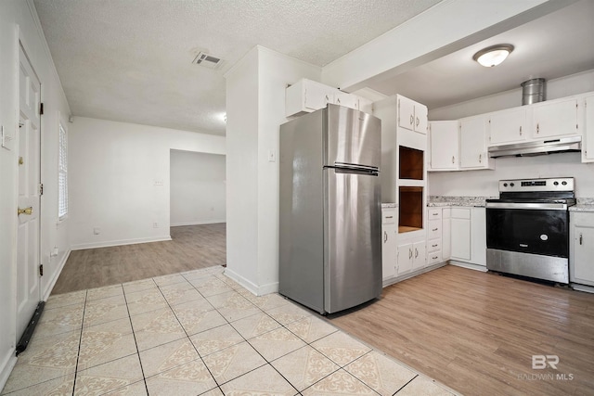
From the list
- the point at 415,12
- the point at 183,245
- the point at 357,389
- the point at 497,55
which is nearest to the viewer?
the point at 357,389

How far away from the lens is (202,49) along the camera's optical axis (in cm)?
271

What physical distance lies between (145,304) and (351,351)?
1.93 meters

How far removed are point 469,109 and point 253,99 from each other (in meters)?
3.64

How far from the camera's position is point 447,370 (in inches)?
60.1

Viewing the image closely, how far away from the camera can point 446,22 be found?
2.04 m

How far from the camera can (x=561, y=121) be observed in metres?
3.06

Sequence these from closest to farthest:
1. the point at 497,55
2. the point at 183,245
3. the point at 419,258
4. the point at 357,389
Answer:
the point at 357,389, the point at 497,55, the point at 419,258, the point at 183,245

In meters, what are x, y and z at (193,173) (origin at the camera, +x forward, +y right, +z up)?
(8.38, -3.36, 0.78)

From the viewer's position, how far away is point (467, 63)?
118 inches

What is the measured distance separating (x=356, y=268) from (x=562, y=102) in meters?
3.23

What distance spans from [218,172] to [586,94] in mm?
8403

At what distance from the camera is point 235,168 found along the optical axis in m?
3.09

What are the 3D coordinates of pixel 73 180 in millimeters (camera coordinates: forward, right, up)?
(4910, -4244, 335)

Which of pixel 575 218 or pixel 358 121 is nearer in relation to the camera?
pixel 358 121

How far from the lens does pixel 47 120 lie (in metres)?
2.80

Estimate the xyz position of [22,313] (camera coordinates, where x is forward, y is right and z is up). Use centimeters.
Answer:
(186, -197, -83)

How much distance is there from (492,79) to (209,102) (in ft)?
13.6

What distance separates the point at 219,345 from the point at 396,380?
44.7 inches

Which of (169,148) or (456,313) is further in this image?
(169,148)

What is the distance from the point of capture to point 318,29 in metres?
2.38

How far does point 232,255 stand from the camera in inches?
125

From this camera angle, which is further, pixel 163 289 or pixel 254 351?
pixel 163 289
